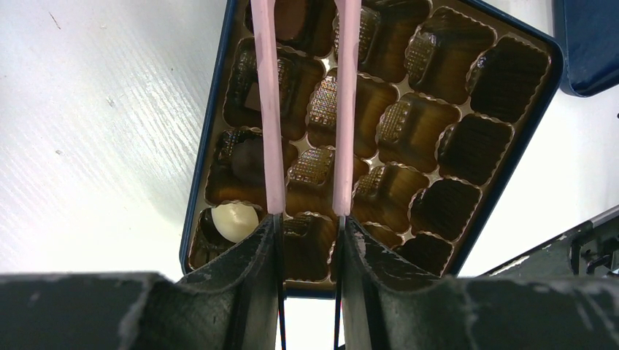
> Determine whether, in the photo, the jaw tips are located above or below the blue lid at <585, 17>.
below
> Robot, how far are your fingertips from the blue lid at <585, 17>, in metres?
0.252
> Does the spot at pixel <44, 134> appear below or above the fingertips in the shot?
above
